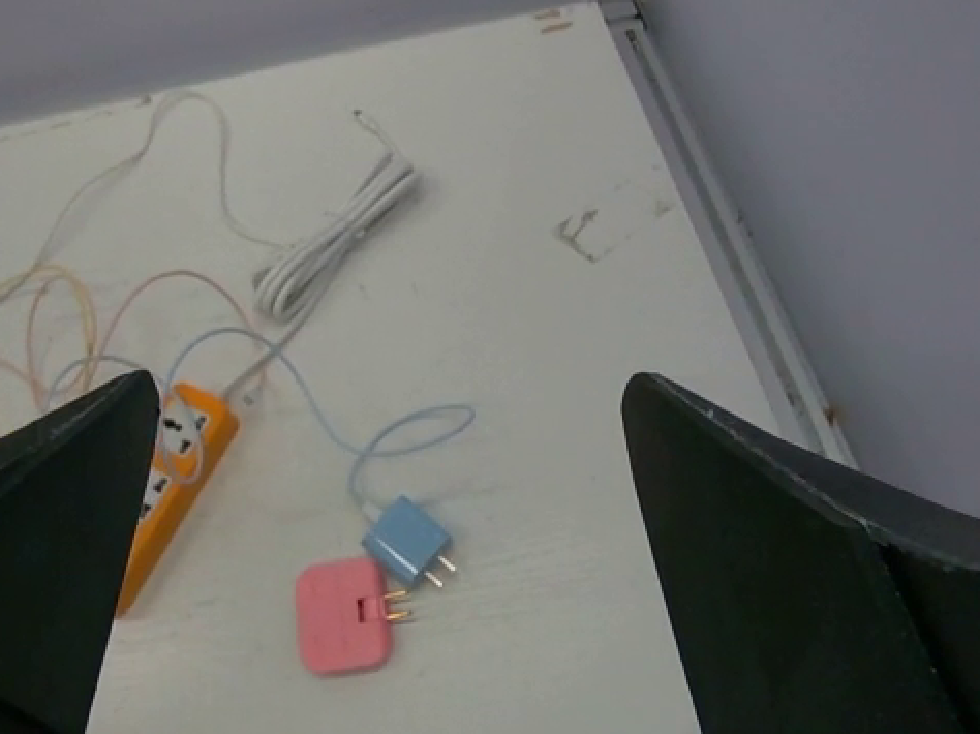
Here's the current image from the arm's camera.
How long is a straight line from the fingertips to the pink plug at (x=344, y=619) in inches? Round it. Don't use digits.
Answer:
Sixteen inches
